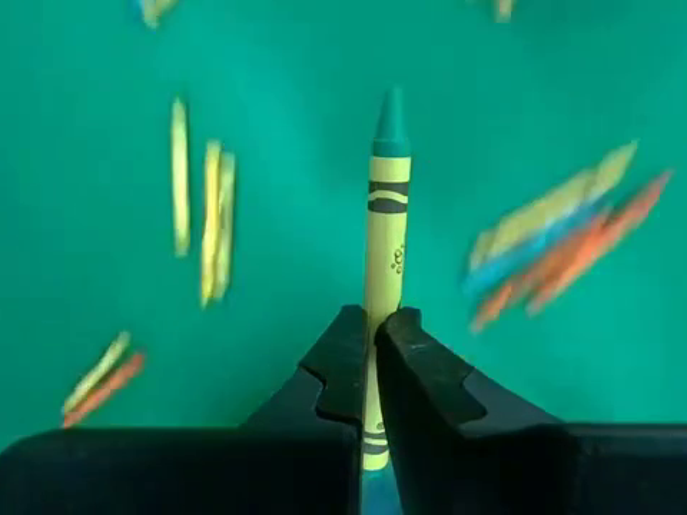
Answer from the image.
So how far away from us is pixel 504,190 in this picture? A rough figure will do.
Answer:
roughly 10 in
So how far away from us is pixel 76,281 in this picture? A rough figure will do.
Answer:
roughly 12 in
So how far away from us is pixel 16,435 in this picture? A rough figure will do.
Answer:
roughly 14 in
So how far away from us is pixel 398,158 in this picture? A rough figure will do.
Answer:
roughly 4 in
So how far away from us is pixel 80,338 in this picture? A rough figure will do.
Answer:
roughly 12 in
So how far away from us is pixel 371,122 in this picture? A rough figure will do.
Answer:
roughly 10 in
